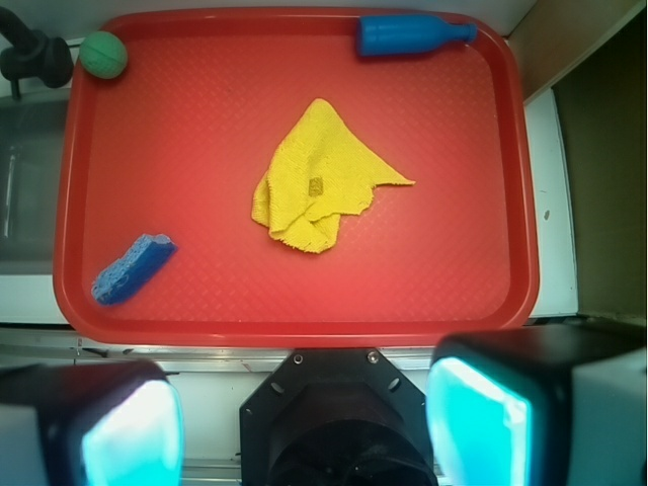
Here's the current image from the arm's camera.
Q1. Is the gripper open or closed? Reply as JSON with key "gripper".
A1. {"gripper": "open"}

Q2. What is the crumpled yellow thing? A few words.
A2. a yellow cloth

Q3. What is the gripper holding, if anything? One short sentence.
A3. The gripper isn't holding anything.

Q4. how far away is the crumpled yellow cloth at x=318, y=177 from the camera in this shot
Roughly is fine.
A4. 30 cm

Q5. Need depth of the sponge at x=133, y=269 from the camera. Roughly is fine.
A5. 27 cm

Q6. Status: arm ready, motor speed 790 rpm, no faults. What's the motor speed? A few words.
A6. 790 rpm

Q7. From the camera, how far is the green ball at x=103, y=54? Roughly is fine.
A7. 29 cm

